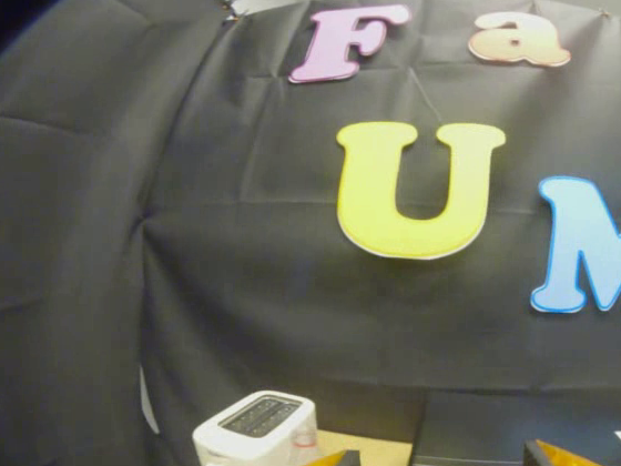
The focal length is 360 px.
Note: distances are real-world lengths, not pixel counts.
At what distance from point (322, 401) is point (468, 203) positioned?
1.874 ft

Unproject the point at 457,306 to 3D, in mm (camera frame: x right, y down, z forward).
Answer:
(279, 159, 621)

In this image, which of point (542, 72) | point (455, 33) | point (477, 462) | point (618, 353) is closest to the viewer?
point (477, 462)

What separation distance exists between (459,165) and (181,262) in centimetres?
67.2

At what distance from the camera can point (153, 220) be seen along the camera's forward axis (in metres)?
0.863

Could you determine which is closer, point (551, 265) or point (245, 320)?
point (551, 265)

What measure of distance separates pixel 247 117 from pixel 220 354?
25.51 inches

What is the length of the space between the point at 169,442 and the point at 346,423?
543mm

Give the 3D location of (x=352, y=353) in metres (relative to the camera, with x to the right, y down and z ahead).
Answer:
(0.077, 0.278, 0.685)

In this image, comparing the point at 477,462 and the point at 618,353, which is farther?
the point at 618,353

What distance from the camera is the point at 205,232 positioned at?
2.705 ft

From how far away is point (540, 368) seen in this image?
1.768 feet

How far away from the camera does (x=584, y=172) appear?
563 mm

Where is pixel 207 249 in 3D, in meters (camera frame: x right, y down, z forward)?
(-0.244, 0.034, 0.817)

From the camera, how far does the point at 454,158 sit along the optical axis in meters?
0.668

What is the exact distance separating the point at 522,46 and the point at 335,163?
1.901 feet

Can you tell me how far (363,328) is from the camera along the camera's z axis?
682 mm

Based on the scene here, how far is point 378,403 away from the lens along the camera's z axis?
657 mm

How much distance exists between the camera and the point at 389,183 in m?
0.705

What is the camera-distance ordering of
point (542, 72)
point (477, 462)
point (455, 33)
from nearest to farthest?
point (477, 462) < point (542, 72) < point (455, 33)

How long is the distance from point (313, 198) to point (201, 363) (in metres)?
0.512

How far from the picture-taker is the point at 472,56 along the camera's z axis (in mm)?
704

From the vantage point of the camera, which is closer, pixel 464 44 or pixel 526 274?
pixel 526 274
